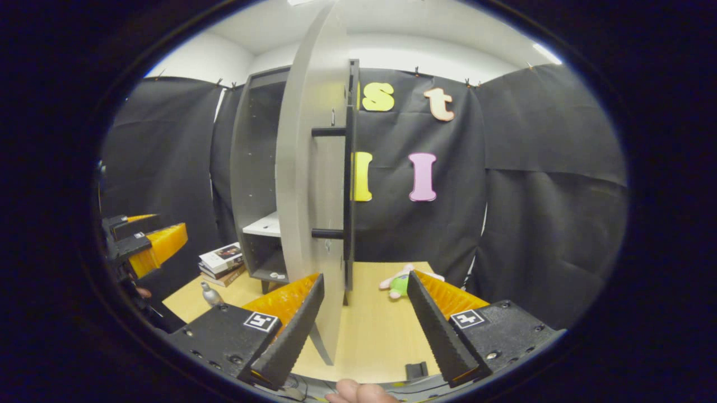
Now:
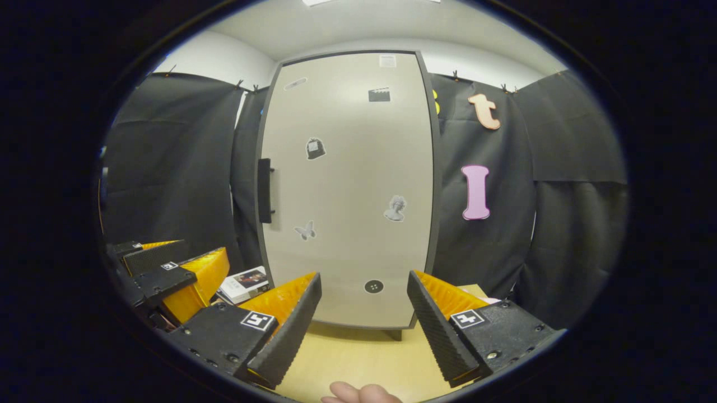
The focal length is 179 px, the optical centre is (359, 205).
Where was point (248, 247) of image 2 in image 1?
[226, 228]
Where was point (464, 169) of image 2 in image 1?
[411, 156]
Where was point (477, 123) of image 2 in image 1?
[429, 115]
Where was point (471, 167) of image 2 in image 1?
[419, 154]
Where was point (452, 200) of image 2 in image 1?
[399, 183]
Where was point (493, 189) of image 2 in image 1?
[440, 175]
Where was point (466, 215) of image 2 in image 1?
[412, 196]
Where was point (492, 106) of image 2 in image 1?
[448, 99]
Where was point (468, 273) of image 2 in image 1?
[417, 251]
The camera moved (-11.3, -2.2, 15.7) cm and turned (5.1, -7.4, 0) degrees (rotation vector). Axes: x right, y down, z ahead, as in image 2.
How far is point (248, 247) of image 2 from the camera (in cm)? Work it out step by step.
Same point in image 1: (226, 228)
Lens distortion: too large to triangulate
Depth by eye ≈ 92.1 cm
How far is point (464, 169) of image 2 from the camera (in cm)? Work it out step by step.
Same point in image 1: (411, 156)
Lens distortion: too large to triangulate
Depth by eye ≈ 81.1 cm
